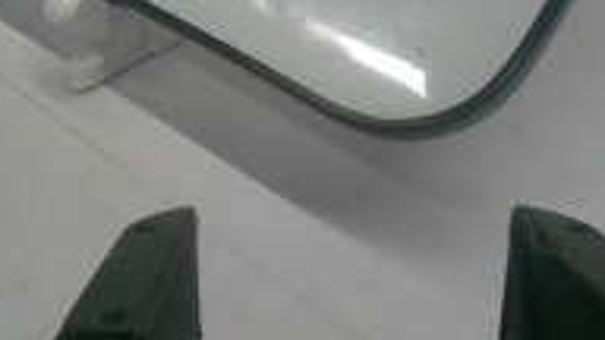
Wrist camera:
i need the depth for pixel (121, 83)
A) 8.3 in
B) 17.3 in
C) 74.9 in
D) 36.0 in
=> A) 8.3 in
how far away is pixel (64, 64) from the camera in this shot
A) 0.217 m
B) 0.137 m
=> A) 0.217 m
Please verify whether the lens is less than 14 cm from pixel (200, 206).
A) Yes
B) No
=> B) No
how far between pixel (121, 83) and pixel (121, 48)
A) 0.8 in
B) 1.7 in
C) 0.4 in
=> C) 0.4 in
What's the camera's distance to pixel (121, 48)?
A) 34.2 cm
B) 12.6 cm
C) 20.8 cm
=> C) 20.8 cm
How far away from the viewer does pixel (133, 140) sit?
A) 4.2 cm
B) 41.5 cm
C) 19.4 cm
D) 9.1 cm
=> C) 19.4 cm
